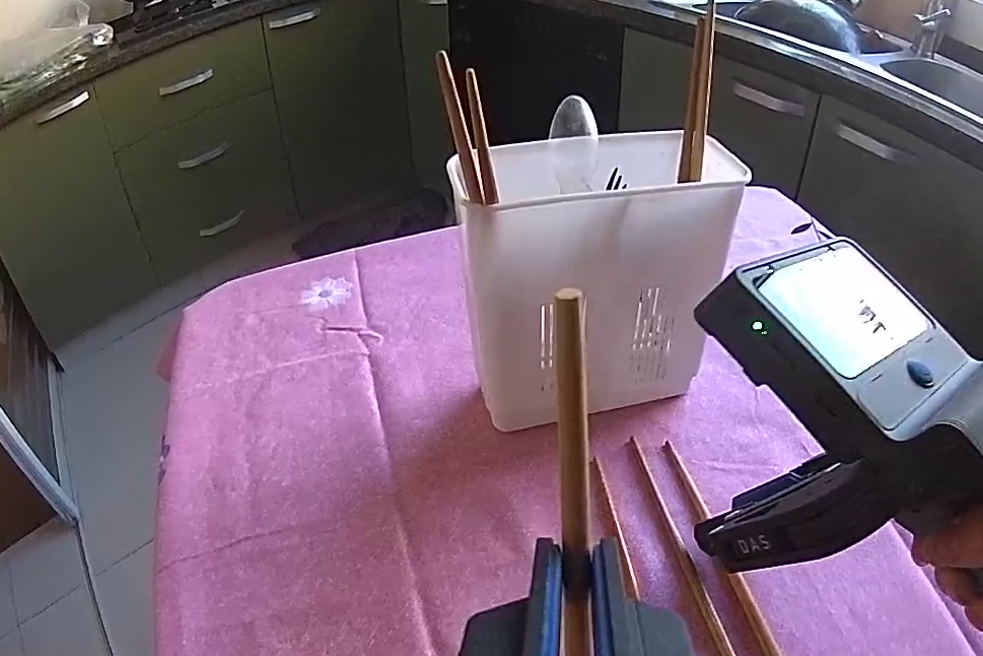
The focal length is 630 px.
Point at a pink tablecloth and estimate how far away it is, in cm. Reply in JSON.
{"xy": [336, 512], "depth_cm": 33.3}
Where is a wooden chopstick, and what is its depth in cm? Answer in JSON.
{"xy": [569, 391], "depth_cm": 11.3}
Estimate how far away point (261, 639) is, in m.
0.276
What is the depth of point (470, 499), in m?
0.342
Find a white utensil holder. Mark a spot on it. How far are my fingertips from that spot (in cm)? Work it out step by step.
Where the fingertips would meet: pixel (572, 570), depth ≈ 13.1 cm
White utensil holder: pixel (578, 248), depth ≈ 28.6 cm
Forward = object depth - fingertip depth = 28.6 - 13.1 = 15.5 cm
Right of the fingertips ≈ 0.3 cm
Down from the fingertips ≈ -10.9 cm
Total distance = √(forward² + right² + down²) = √(15.5² + 0.3² + (-10.9)²) = 19.0 cm
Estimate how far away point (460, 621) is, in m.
0.292
